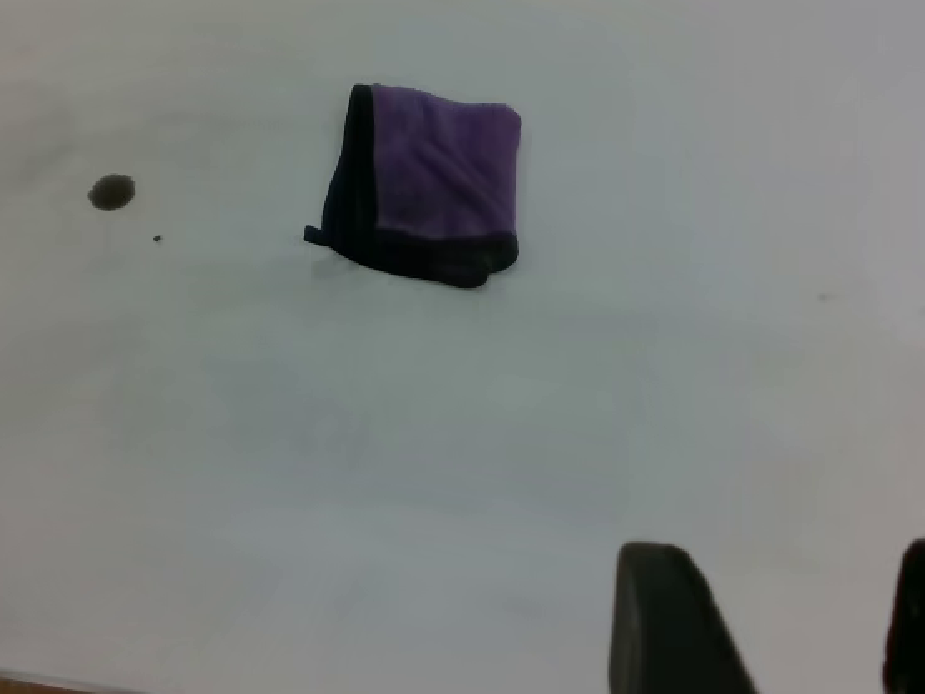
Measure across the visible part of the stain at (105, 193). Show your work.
Real size ≈ 2.6 cm
Opposite edges: (89, 193), (133, 193)
Size in the image = 133 - 89 = 44 px
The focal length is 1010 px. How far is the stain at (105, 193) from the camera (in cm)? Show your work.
Depth = focal length * real size / size in the image = 1010 * 2.6 / 44 = 59.7 cm
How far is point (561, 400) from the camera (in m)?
0.527
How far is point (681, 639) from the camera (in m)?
0.100
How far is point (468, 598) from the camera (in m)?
0.474
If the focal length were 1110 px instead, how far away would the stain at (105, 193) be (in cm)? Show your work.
Depth = focal length * real size / size in the image = 1110 * 2.6 / 44 = 65.6 cm
